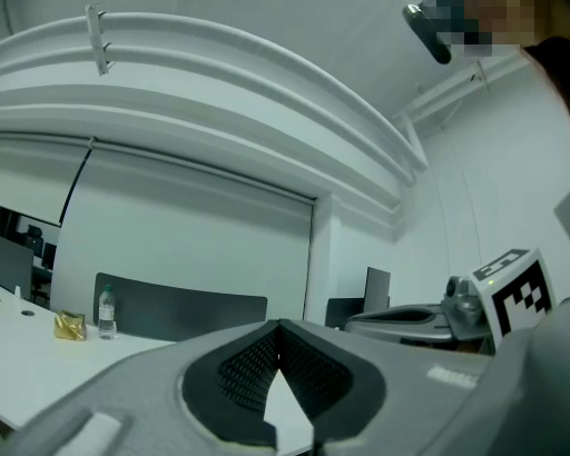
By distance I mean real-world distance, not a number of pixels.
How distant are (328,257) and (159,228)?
1.13 m

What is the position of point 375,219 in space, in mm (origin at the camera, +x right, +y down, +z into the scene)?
(950, -95, 1644)

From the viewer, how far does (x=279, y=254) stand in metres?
1.22

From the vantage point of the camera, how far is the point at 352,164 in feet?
4.58

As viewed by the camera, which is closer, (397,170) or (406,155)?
(406,155)

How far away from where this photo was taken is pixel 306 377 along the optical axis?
0.236 feet

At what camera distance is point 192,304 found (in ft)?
2.13

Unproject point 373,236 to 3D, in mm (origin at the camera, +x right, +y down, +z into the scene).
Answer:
(885, 77, 1568)

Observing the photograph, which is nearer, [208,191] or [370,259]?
[208,191]

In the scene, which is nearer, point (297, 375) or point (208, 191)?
point (297, 375)

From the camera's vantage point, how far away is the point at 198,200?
1027mm

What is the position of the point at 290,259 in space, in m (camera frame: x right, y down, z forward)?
(0.038, 0.240, 1.247)

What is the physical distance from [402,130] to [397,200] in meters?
0.89

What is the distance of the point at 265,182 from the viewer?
126.5 cm

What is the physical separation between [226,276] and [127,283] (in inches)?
22.37

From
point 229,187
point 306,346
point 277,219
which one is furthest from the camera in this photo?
point 277,219

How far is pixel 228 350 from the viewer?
6.6cm

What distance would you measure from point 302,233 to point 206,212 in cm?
73.9

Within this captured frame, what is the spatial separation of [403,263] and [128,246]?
7.877 feet

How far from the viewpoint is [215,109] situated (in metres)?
0.90

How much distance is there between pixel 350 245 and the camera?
4.515 ft

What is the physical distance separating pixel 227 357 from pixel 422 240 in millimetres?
2092

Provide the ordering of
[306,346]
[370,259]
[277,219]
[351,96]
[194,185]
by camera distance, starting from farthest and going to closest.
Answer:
[370,259] → [277,219] → [194,185] → [351,96] → [306,346]
